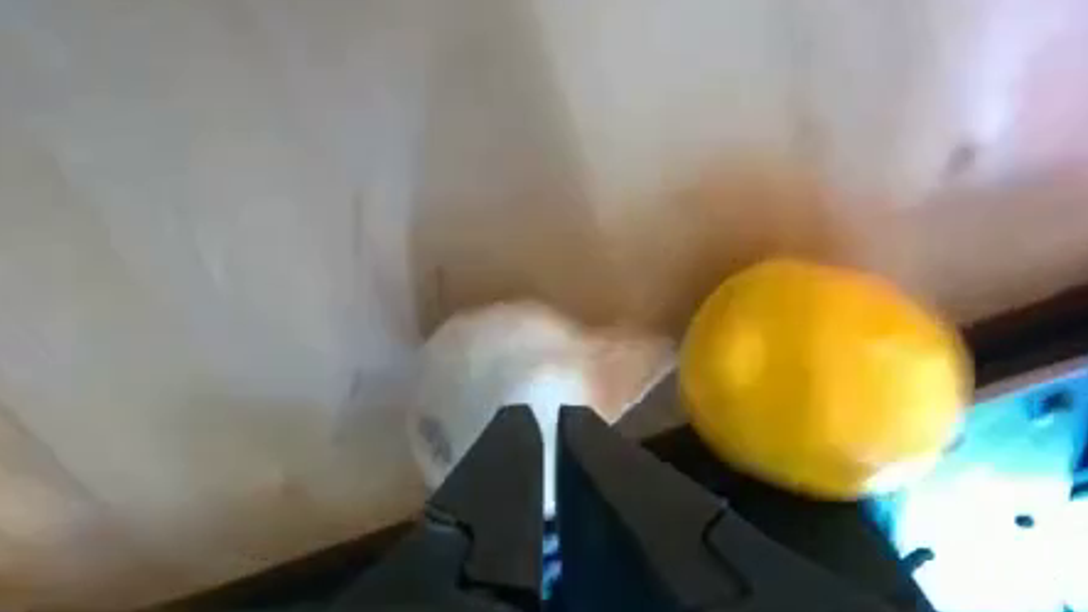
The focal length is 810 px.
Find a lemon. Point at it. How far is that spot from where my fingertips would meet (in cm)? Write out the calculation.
Where the fingertips would meet: pixel (543, 454), depth ≈ 10.9 cm
Lemon: pixel (826, 374), depth ≈ 15.6 cm
Forward = object depth − fingertip depth = 15.6 − 10.9 = 4.7 cm
Right of the fingertips ≈ 6.0 cm
Down from the fingertips ≈ -0.7 cm
Total distance = √(forward² + right² + down²) = √(4.7² + 6.0² + (-0.7)²) = 7.7 cm
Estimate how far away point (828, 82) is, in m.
0.16
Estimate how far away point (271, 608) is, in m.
0.22
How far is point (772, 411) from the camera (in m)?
0.16
